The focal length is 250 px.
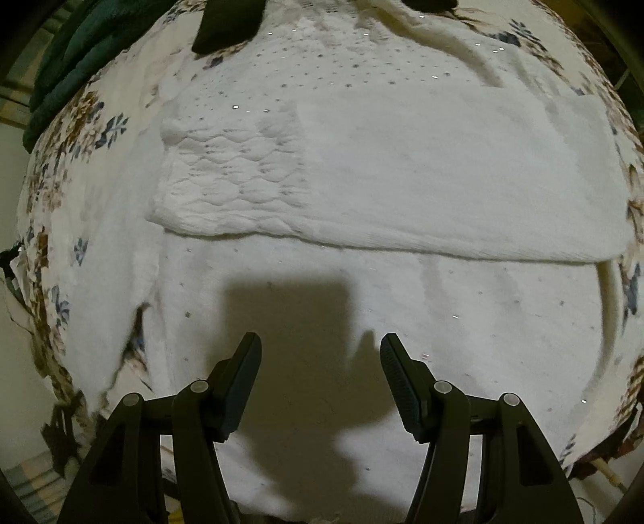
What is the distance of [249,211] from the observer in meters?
0.156

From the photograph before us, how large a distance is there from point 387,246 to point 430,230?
3.0cm

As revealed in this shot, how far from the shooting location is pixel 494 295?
0.136 m

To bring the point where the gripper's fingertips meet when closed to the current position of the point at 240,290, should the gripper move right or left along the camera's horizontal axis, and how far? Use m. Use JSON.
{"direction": "left", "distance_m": 0.057}

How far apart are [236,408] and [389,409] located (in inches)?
4.35

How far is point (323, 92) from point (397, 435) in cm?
25.8

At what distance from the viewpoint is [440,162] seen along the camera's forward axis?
141mm

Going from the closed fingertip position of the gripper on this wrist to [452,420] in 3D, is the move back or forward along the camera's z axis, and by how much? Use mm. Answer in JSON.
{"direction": "back", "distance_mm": 73}

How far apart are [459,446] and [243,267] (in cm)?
15.6

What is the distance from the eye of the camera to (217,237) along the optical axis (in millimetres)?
166

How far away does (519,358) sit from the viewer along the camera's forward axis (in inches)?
5.07

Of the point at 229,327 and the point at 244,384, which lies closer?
the point at 244,384

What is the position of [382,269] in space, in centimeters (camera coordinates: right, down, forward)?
(3.8, -0.3, 15.0)

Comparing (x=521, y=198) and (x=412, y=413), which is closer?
(x=412, y=413)

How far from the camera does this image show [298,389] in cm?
15.5

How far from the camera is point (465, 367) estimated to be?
0.136 meters

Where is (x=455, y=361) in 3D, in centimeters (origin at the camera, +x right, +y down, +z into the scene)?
(8.8, 5.8, 13.8)

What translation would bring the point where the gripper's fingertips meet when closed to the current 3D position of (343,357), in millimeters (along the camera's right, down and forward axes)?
(13, 17, 22)

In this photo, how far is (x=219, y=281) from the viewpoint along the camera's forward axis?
0.543 feet

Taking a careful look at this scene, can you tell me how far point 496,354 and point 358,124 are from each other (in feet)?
0.614

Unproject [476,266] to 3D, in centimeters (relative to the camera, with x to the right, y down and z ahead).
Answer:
(10.1, -0.5, 13.9)

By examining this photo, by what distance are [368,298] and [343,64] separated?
19.1 centimetres

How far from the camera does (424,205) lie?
14.4 cm

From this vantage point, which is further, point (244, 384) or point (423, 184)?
point (423, 184)

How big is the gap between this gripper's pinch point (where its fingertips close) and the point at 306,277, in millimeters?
45
